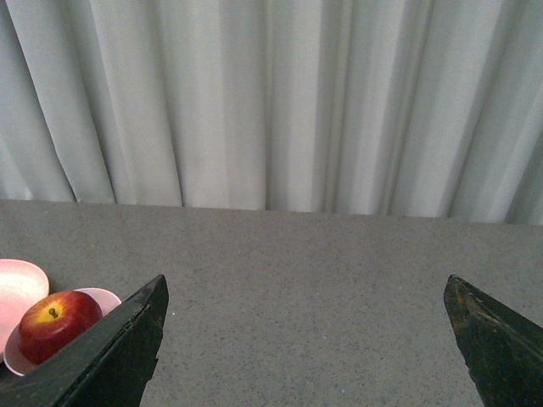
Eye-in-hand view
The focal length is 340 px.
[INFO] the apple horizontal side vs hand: left
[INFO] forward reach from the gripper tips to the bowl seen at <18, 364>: 145 millimeters
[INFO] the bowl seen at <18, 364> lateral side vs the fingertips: left
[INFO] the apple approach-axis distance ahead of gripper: 173 millimeters
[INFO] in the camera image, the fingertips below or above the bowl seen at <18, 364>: above
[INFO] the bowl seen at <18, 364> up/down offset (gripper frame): 249 millimeters down
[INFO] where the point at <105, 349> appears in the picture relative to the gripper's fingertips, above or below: below
